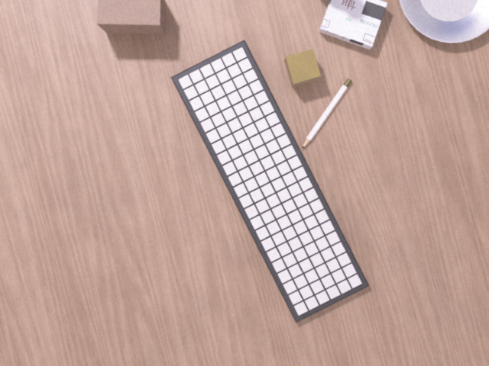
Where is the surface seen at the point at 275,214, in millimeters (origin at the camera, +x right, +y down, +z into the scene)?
(48, 50, 1192)

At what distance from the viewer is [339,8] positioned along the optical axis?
117.5cm

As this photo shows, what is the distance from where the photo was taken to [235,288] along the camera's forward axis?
1.211 m

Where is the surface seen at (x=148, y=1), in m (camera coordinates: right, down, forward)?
(-0.142, -0.268, 1.127)

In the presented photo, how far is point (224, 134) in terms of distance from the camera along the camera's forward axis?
3.903 feet

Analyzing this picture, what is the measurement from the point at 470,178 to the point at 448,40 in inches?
8.67

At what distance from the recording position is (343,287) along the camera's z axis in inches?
47.02

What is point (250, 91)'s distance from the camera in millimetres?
1191

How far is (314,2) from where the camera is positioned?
3.946 feet

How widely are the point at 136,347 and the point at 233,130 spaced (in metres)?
0.379

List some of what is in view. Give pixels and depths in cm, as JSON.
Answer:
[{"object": "pencil", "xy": [327, 111], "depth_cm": 119.8}, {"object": "block", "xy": [302, 67], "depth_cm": 116.1}]

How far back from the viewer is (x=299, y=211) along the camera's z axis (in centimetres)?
119.5

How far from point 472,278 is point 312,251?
26.0cm

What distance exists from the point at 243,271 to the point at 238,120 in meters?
0.239

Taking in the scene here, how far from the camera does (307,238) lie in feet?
3.914
